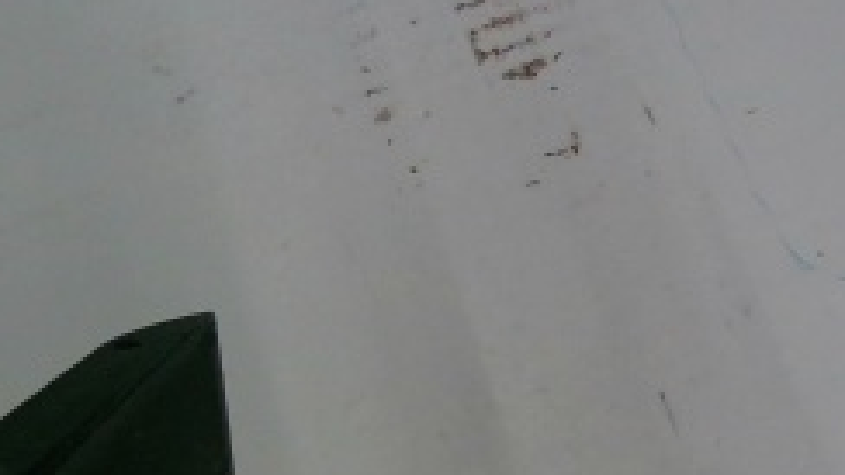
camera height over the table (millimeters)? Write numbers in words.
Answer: two hundred forty-three millimetres
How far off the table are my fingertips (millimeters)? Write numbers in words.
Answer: one hundred thirty-four millimetres
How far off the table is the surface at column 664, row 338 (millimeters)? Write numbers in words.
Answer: zero millimetres
